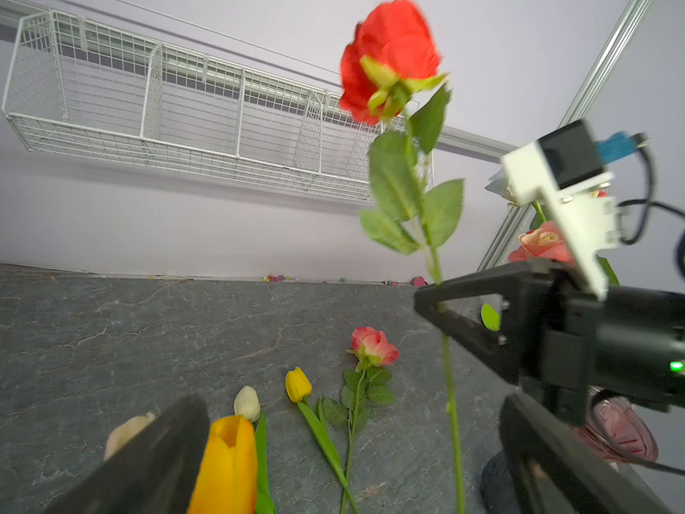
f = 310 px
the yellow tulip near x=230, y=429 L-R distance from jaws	left 5 centimeters
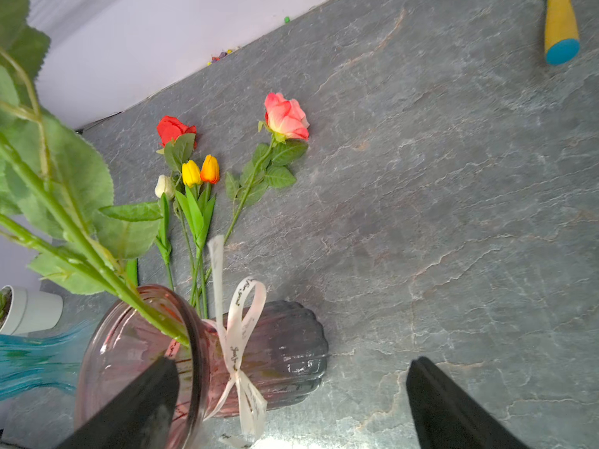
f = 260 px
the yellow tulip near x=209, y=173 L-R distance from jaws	left 14 centimeters
